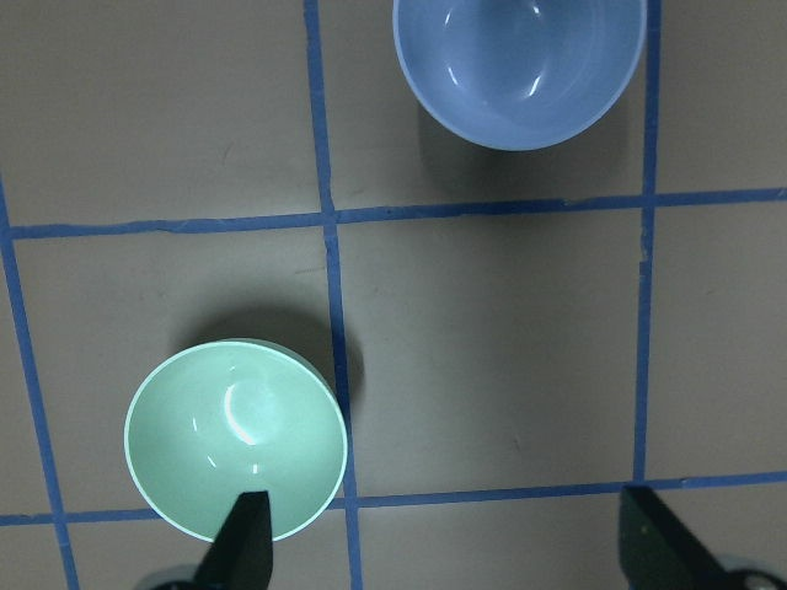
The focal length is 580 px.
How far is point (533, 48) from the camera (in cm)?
39.9
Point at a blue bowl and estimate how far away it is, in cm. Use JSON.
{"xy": [518, 74], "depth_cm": 40.3}
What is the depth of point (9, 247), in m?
0.433
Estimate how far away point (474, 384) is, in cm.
47.0
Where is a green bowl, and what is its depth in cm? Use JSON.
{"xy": [234, 417], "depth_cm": 45.8}
